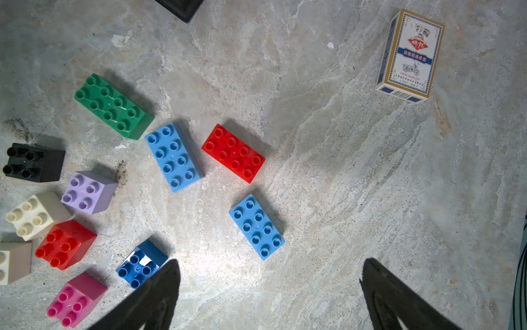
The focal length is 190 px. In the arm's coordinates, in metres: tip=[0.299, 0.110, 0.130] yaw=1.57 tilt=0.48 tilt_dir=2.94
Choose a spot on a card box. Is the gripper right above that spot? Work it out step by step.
Card box: pixel (411, 56)
Spot straight below the gripper: (259, 215)
Offset right in the picture ≈ 0.177 m
Offset up in the picture ≈ 0.170 m
Picture right, in the arm's axes = (cos(yaw), sin(yaw)) = (cos(1.57), sin(1.57)) = (0.001, 1.000)
Picture up, in the arm's axes = (-sin(yaw), cos(yaw)) = (-1.000, 0.001)
Move = offset right · picture right + offset up · picture up = 0.177 · (0.001, 1.000) + 0.170 · (-1.000, 0.001) = (-0.170, 0.177) m
New position = tip + move = (0.299, 0.110) + (-0.170, 0.177) = (0.129, 0.287) m
Length of the move = √((-0.170)² + 0.177²) = 0.245 m
Lined up (within 0.02 m)? 0.245 ≥ 0.02, so no
